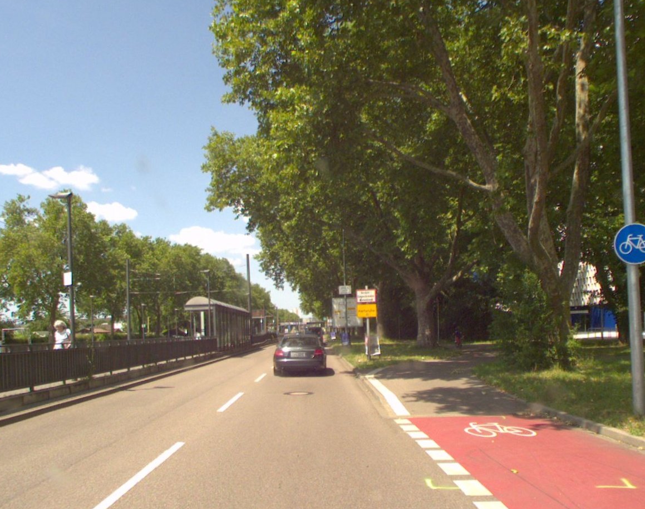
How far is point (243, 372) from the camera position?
1983 centimetres

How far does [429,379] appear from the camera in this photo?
47.9ft

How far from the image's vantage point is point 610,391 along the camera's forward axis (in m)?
10.1

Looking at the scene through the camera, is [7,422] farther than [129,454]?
Yes

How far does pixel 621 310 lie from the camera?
36067 mm

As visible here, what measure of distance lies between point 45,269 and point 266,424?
176ft

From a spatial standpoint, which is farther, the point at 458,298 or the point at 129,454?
the point at 458,298

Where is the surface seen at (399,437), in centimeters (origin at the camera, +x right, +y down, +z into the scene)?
(109, 261, 756)

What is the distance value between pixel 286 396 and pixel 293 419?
3.27 meters

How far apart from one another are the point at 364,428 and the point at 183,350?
53.4 feet

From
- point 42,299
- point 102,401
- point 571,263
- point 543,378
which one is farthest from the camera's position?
point 42,299

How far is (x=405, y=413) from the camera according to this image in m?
10.0

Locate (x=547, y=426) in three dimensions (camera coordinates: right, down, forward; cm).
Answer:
(341, 260, 812)

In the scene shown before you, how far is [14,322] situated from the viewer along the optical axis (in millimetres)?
61686

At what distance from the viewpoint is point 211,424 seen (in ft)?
28.0

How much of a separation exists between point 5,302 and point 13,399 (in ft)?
192

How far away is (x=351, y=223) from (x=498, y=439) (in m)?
30.0

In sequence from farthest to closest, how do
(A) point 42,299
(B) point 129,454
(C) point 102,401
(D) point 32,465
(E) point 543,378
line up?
(A) point 42,299
(E) point 543,378
(C) point 102,401
(B) point 129,454
(D) point 32,465

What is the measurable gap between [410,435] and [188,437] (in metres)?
3.22

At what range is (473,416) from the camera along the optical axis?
30.5ft

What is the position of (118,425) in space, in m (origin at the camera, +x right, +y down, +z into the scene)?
(-3.35, 2.76, 8.37)

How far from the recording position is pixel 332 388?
14.0 m

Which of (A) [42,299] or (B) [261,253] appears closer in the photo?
(A) [42,299]
